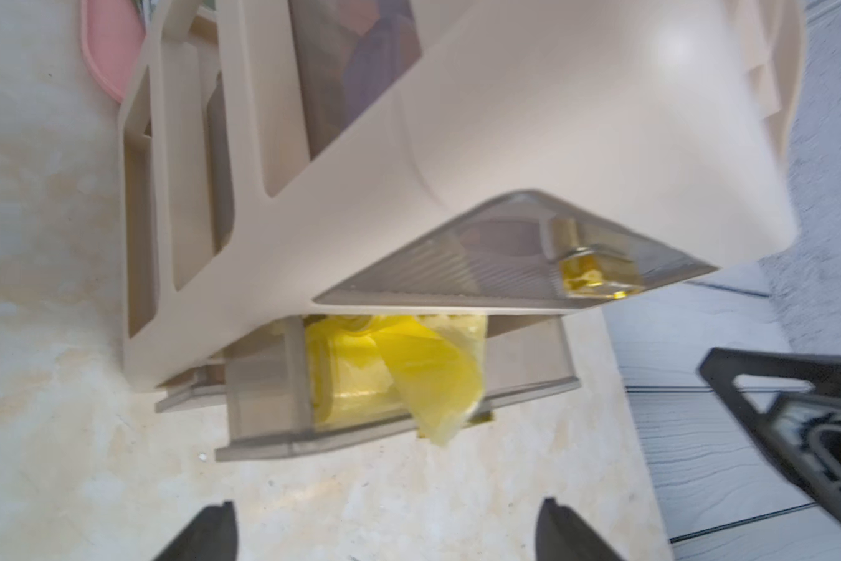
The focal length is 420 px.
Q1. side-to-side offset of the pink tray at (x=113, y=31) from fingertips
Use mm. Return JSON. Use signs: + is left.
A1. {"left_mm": 164}

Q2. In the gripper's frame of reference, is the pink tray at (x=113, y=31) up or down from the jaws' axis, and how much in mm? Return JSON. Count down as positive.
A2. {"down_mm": -100}

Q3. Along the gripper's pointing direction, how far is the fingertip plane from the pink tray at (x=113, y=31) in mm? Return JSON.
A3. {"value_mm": 239}

